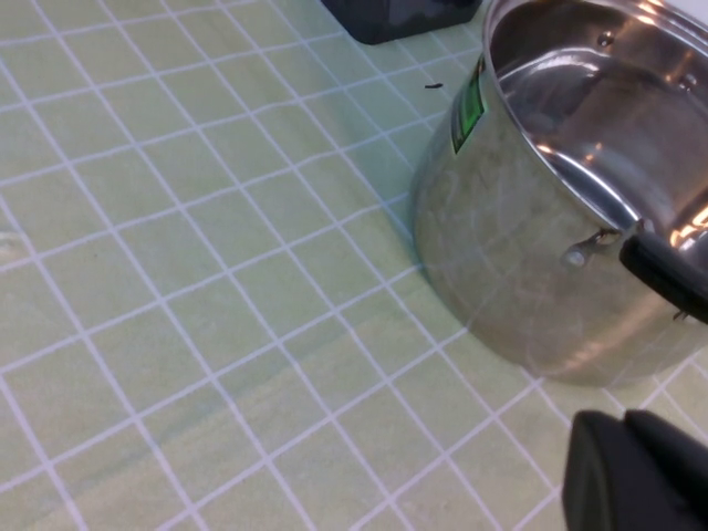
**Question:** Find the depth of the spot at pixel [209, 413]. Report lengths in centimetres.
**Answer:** 31.4

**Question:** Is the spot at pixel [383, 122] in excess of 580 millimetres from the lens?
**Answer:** No

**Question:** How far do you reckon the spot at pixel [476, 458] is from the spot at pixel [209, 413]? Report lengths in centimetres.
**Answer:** 13.8

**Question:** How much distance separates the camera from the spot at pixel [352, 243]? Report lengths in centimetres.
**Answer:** 39.3

